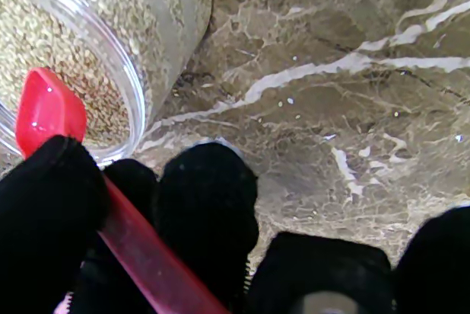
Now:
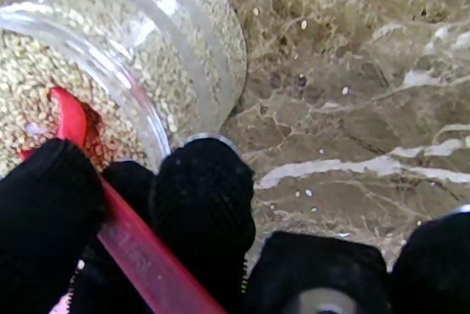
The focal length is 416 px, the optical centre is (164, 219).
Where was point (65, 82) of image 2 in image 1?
[36, 25]
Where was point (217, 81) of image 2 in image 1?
[177, 3]
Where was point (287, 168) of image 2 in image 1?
[267, 79]
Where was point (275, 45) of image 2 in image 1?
out of view
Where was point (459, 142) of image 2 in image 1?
[420, 28]
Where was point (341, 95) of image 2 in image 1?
out of view
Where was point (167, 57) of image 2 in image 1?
out of view
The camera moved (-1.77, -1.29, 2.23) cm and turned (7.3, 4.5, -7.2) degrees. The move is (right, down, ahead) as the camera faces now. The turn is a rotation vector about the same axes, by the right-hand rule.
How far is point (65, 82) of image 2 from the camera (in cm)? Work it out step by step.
Match in image 1: (36, 25)
Lens distortion: small
Without the rotation = (36, 25) rotated by (-7.3, -4.5, 7.2) degrees = (29, 66)
Shift in x = 29 - 65 = -36 px
Pixels from centre = 29 - 164 = -135 px
Depth = (focal length × move right - pixels from centre × move ahead) / shift = (416 × (-1.77) - (-135) × 2.23) / (-36) = (-736.32 - (-301.05)) / (-36) = -435.27 / (-36) = 12.1 cm
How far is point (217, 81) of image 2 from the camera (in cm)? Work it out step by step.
Match in image 1: (177, 3)
Lens distortion: small
Without the rotation = (177, 3) rotated by (-7.3, -4.5, 7.2) degrees = (167, 68)
Shift in x = 167 - 217 = -50 px
Pixels from centre = 167 - 164 = 3 px
Depth = (focal length × move right - pixels from centre × move ahead) / shift = (416 × (-1.77) - 3 × 2.23) / (-50) = (-736.32 - 6.69) / (-50) = -743.01 / (-50) = 14.9 cm
